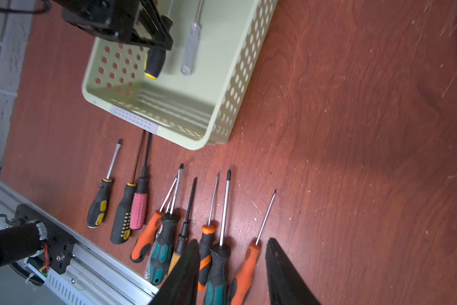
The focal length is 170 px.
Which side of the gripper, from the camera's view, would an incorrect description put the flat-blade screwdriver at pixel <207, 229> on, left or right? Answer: right
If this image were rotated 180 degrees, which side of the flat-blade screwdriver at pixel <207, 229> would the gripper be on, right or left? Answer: left
